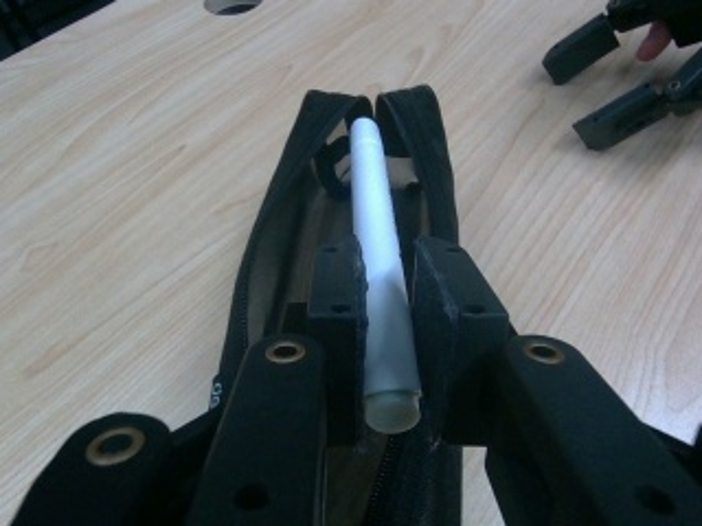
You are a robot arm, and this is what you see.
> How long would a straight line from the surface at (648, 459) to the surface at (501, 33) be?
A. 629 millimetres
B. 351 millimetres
B. 351 millimetres
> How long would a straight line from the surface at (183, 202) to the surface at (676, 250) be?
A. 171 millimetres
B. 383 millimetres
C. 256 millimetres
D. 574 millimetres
C. 256 millimetres
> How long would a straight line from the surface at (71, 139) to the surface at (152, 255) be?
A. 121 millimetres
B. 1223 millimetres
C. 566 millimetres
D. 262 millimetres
A. 121 millimetres
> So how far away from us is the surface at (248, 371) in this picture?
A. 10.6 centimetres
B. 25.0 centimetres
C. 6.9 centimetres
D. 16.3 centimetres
C. 6.9 centimetres
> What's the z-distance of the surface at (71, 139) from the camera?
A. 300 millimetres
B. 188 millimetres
A. 300 millimetres
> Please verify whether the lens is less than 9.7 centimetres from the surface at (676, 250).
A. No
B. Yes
A. No
